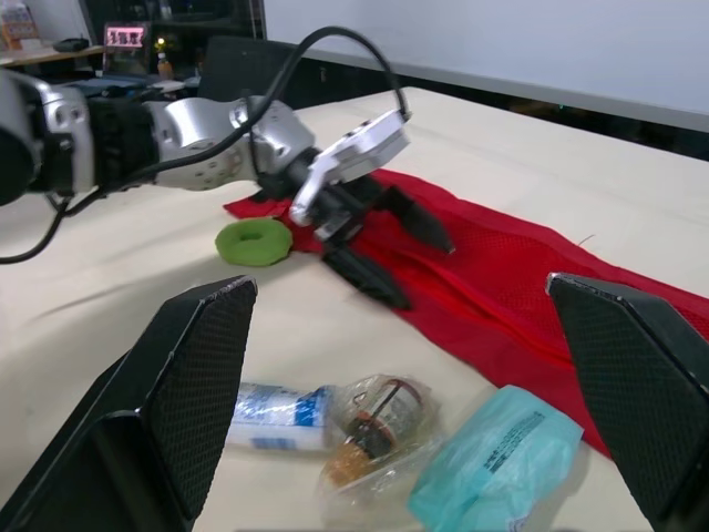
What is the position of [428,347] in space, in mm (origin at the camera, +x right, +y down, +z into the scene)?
(48, 55, 291)

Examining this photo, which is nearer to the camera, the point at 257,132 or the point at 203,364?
the point at 203,364

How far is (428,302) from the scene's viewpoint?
321 mm

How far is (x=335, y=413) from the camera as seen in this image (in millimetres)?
228

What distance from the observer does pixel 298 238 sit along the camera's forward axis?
400 millimetres

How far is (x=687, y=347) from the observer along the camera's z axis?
6.6cm

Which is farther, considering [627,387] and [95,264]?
[95,264]

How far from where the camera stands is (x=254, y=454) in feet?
0.749

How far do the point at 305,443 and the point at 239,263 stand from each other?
0.619ft

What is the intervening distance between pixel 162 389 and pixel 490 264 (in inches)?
12.51

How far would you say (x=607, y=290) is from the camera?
0.270ft

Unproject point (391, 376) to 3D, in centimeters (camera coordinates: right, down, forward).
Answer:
(2.0, 6.3, 24.9)

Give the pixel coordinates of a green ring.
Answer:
[255, 242]

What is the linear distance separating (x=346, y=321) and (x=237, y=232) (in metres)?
0.142

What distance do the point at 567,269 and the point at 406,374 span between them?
163mm

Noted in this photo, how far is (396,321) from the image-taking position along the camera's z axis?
0.313m

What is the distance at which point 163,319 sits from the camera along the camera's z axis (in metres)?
0.073
